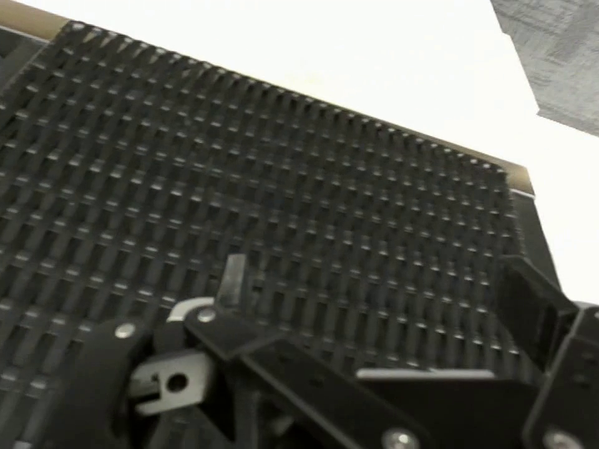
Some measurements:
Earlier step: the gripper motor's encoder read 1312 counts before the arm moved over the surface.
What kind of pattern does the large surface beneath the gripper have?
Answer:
It has a woven, basket-like pattern of crossing strips.
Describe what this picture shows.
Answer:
A black robot gripper is held over a dark woven surface, with a bright white area behind it and a patch of grey in the top right corner.
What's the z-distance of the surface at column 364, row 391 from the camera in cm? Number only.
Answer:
8.1
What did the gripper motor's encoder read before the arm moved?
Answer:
The encoder read 1312 counts.
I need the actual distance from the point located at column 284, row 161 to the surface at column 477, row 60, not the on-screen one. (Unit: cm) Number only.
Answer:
25.5
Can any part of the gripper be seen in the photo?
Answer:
Yes, along the bottom.
